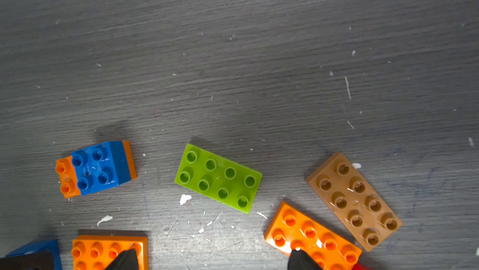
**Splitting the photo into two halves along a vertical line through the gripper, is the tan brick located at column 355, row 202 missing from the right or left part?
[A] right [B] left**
[B]

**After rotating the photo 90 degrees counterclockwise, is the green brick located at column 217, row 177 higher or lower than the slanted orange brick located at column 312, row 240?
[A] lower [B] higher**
[A]

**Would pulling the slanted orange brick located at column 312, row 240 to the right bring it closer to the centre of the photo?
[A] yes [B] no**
[B]

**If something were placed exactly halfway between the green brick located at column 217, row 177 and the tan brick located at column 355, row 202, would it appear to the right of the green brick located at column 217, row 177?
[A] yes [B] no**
[A]

